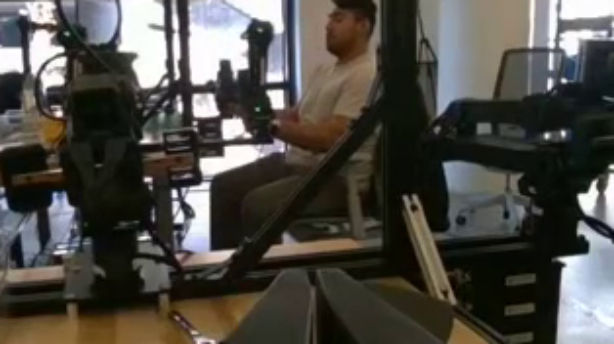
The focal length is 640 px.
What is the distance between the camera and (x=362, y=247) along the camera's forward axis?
2.889 ft

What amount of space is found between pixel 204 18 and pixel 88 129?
3637mm

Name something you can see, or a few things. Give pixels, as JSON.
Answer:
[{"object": "person", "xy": [327, 104]}]

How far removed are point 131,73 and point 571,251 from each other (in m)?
0.63

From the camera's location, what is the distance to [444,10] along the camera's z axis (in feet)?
14.86

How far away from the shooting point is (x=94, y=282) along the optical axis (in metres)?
0.74

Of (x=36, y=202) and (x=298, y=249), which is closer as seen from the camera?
(x=36, y=202)

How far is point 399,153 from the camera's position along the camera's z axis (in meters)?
0.81

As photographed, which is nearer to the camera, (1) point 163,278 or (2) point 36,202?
(2) point 36,202

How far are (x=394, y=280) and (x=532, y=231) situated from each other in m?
0.23

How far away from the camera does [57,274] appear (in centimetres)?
81.0

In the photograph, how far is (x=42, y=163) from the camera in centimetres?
60.2

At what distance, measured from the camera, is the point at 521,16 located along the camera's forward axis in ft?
13.94

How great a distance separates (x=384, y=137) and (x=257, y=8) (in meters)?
3.51

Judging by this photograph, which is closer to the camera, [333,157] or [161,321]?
[161,321]

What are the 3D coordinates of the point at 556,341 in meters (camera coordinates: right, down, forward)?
(0.346, 0.237, 0.906)

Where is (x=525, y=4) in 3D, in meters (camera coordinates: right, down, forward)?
(1.397, -1.079, 4.230)

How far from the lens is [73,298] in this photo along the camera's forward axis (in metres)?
0.72
